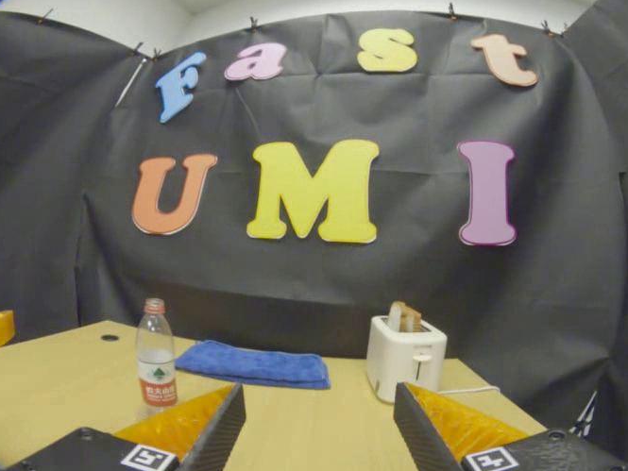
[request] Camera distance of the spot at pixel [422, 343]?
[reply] 50.1 cm
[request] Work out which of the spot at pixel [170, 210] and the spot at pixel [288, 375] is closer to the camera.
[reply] the spot at pixel [288, 375]
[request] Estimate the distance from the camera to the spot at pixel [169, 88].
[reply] 100.0 cm
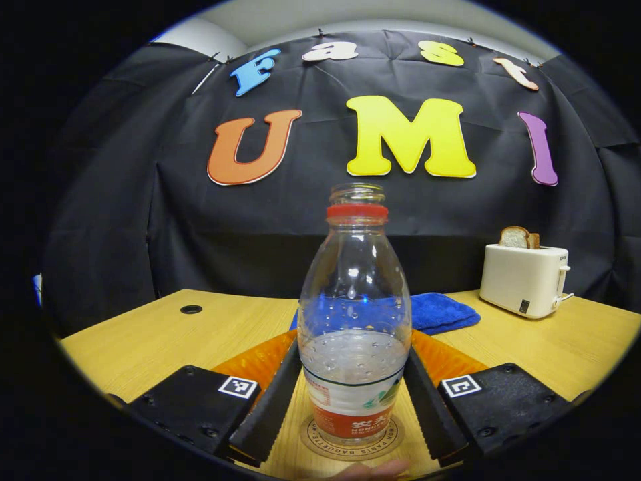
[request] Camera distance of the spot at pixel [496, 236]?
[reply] 40.9 cm
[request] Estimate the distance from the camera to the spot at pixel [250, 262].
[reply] 52.8 cm
